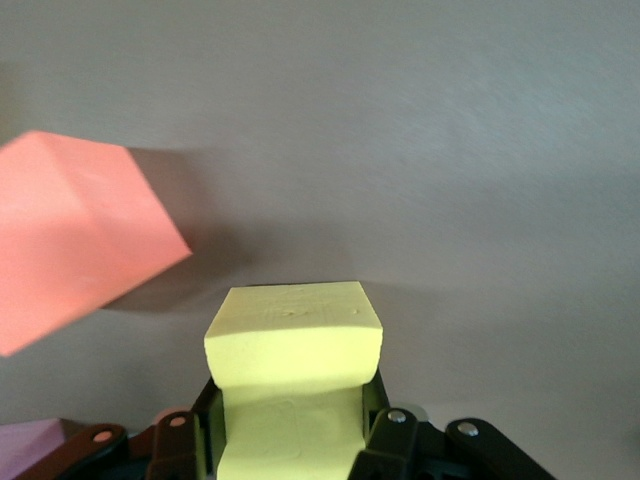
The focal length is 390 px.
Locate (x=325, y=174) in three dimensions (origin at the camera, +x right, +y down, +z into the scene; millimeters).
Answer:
(2, -32, 187)

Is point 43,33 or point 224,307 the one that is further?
point 43,33

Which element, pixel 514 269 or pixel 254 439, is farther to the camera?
pixel 514 269

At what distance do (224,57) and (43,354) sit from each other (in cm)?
17.9

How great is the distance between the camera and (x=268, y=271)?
0.19 meters

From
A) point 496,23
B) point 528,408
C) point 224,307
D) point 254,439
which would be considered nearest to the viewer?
point 254,439

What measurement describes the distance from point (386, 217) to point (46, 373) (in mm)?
195

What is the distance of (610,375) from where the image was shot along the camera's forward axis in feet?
0.64

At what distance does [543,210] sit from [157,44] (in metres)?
0.20

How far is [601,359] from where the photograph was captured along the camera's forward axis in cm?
19.3

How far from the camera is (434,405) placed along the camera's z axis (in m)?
0.20

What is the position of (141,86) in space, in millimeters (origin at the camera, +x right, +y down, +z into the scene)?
(-87, -75, 186)

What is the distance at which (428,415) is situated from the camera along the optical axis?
0.20 m

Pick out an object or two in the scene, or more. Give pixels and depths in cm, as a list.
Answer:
- orange block [70, 241]: 13.6 cm

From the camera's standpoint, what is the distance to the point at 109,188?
16.5 cm

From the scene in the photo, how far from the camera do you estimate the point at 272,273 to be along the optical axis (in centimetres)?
19.4

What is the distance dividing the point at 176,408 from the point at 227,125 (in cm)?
14.9

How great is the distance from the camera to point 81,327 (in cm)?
19.9
